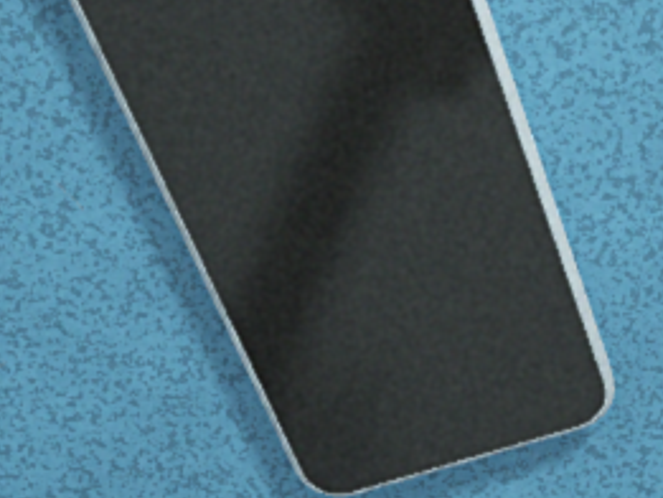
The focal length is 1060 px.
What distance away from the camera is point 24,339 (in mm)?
241

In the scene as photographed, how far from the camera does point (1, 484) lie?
0.847 feet

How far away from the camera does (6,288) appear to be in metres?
0.24

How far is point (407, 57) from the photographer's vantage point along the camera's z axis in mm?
196

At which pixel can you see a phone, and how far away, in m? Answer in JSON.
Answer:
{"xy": [323, 102], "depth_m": 0.201}

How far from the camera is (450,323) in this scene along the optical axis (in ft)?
0.72

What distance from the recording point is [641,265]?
0.712 ft
